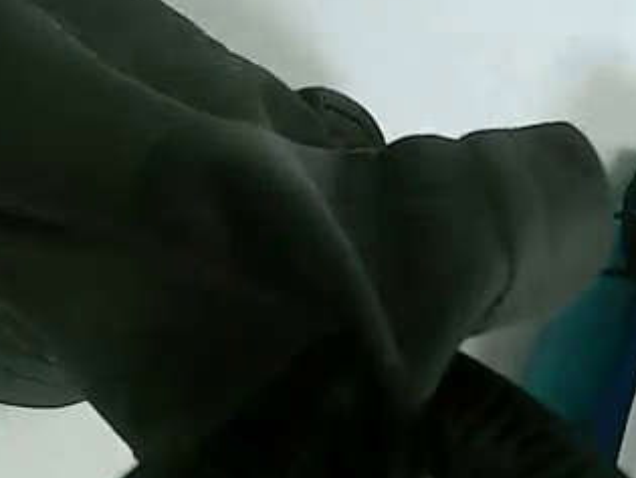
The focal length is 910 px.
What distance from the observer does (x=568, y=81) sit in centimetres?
30.2

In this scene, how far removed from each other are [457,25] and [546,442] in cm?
21.7

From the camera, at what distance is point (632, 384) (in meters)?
0.26

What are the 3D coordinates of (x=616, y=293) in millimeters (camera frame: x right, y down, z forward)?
(94, 17, 280)

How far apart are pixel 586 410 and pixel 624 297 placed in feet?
0.12

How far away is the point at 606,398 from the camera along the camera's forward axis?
0.888ft

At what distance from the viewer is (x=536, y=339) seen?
29.5 centimetres

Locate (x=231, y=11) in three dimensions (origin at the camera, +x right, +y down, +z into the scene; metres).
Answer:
(-0.027, -0.072, 0.295)

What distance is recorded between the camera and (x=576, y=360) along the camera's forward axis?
27.9cm

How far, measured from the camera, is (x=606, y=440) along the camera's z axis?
259 mm

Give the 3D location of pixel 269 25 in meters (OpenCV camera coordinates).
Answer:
(-0.015, -0.069, 0.295)

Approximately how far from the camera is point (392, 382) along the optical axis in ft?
0.42

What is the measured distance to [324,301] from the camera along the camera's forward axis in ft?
0.45

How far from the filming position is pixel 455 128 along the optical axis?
0.30 metres

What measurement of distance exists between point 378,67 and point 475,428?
20.3 cm
